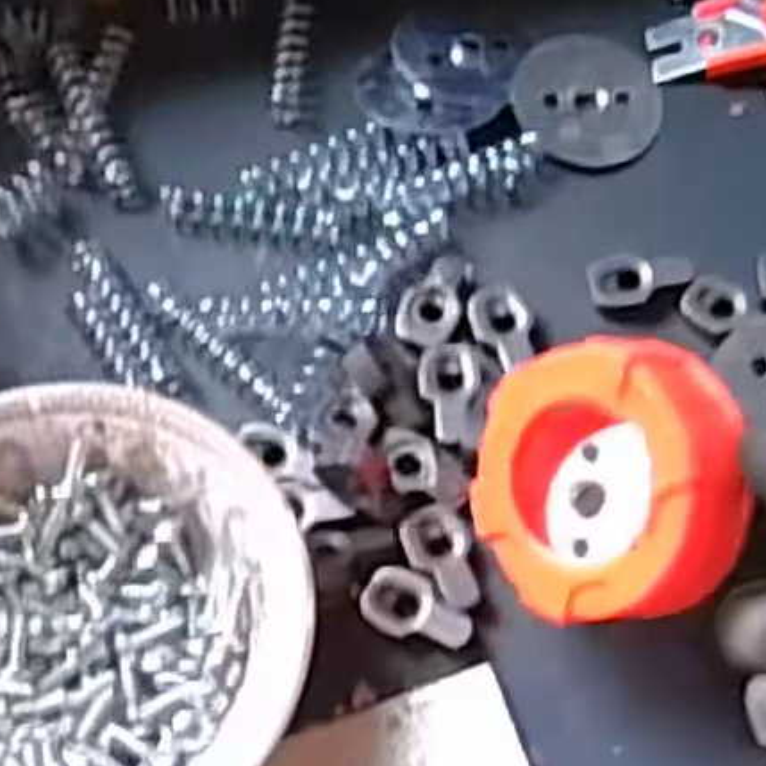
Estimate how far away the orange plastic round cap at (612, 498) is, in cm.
32.4
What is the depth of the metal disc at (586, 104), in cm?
42.2
